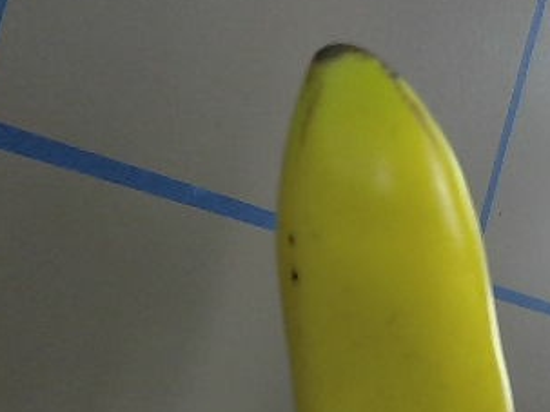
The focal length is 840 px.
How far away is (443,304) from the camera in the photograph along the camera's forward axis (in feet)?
0.444

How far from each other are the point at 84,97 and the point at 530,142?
0.391 meters

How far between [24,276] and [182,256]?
0.271 ft

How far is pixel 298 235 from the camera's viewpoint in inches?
5.49

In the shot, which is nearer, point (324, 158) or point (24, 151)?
point (324, 158)

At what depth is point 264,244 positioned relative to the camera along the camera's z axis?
1.494ft

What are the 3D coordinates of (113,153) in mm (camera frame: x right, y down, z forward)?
(-72, -24, 381)

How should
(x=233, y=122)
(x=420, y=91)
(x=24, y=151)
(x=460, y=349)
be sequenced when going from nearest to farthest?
1. (x=460, y=349)
2. (x=24, y=151)
3. (x=233, y=122)
4. (x=420, y=91)

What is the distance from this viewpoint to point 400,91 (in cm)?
14.4

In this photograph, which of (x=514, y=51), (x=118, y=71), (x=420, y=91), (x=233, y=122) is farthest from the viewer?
(x=514, y=51)

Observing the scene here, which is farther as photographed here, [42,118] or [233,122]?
[233,122]

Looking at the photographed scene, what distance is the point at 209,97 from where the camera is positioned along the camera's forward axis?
0.412 meters

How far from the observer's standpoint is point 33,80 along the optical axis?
34.8cm

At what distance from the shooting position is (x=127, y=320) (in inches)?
15.84

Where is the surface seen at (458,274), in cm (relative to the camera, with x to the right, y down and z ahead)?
(3.0, 1.1, 13.7)

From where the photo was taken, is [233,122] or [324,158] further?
[233,122]

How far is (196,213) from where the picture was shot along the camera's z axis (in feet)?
1.378

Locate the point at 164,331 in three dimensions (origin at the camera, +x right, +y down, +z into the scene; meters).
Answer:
(-0.054, 0.061, 0.418)

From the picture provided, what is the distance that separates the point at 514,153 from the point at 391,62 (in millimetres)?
170

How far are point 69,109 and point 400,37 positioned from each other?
0.227 meters

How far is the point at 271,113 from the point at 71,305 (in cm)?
14.2

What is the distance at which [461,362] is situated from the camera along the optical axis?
136 mm

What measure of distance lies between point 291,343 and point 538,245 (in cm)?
57.1
